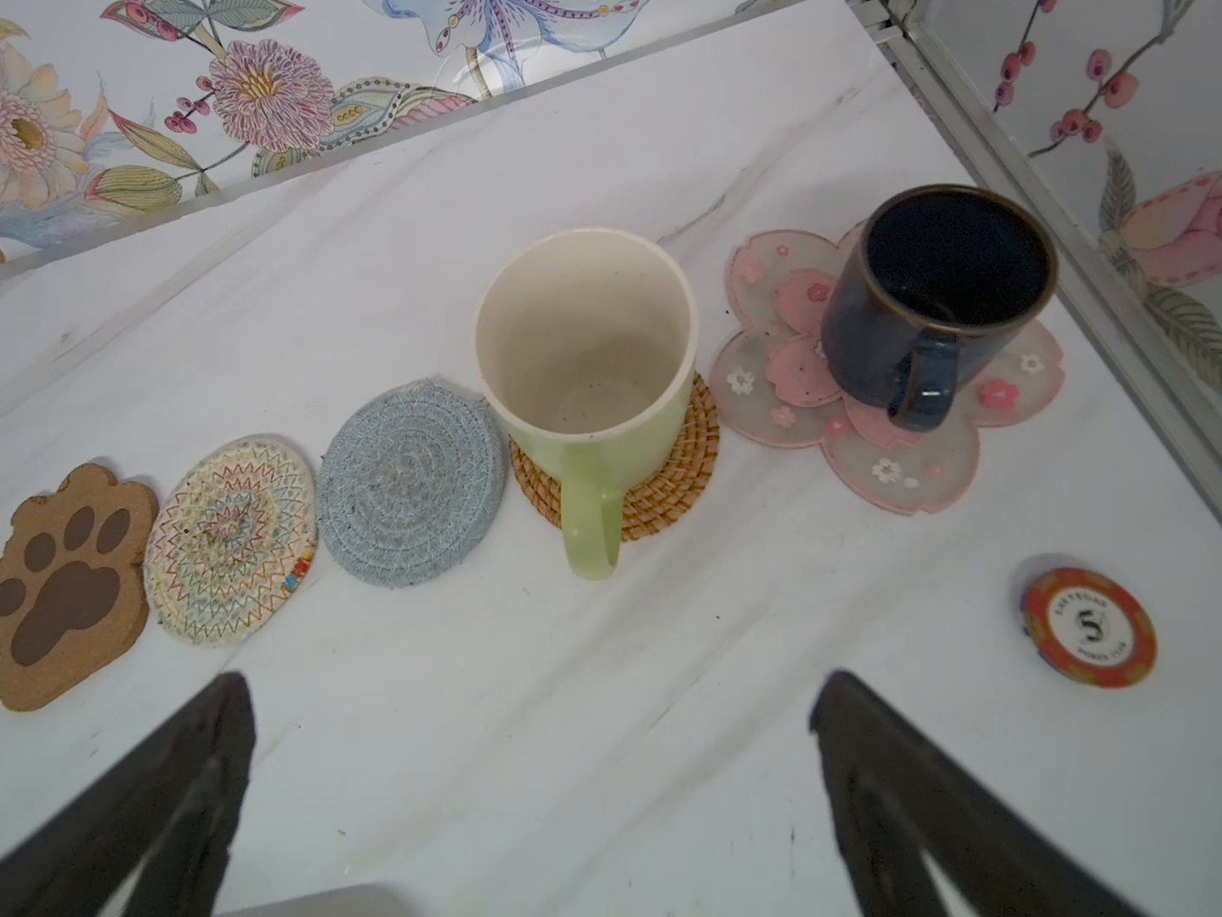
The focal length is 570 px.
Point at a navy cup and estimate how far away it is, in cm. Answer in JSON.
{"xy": [932, 294], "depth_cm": 25.4}
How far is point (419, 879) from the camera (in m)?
0.239
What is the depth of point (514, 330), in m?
0.234
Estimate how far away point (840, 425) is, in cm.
27.4
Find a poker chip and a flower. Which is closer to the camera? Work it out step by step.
Poker chip: at (1087, 625), depth ≈ 21.7 cm
Flower: at (765, 364), depth ≈ 29.3 cm
Depths: 21.7 < 29.3
Answer: poker chip
